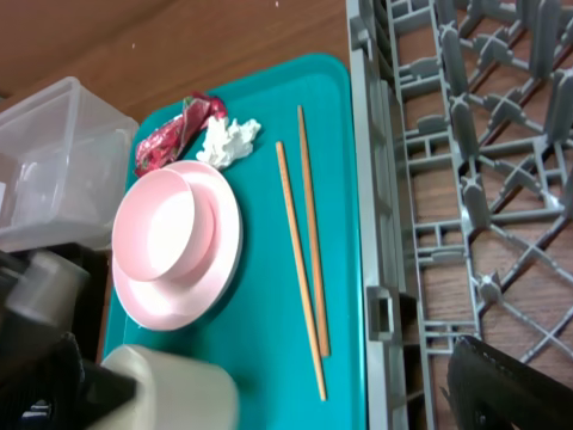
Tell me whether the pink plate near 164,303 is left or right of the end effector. Left.
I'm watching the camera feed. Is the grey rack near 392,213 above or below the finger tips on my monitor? Above.
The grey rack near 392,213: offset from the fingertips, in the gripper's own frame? Right: 3.3 inches, down: 1.4 inches, forward: 6.4 inches.
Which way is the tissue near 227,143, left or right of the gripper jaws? Left.
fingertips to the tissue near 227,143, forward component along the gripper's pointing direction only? About 12.9 inches.
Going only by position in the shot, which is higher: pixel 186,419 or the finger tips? The finger tips.
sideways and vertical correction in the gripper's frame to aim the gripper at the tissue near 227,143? Left: 1.5 inches, down: 1.2 inches.
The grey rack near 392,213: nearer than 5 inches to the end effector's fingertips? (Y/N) N.
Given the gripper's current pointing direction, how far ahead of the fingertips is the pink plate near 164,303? About 10.4 inches.
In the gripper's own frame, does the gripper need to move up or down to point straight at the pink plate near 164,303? Down.
